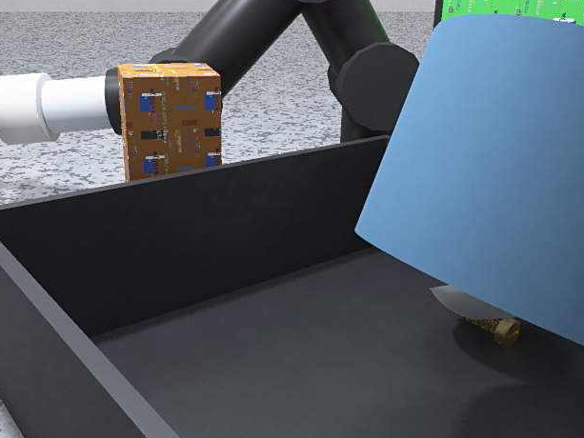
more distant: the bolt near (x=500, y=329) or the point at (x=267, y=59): point at (x=267, y=59)
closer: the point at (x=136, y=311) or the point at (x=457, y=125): point at (x=457, y=125)
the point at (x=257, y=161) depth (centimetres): 56
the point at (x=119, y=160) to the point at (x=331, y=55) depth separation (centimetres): 25
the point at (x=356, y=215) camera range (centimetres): 66
